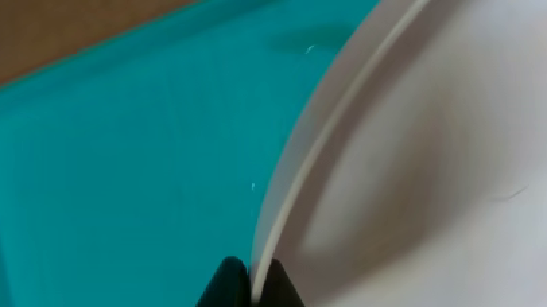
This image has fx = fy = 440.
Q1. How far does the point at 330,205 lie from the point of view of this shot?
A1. Around 10.2 cm.

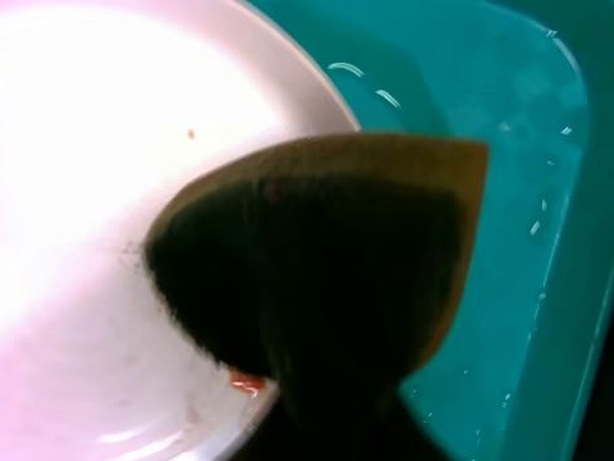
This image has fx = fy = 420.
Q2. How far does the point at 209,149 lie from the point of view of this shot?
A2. Around 13.0 cm.

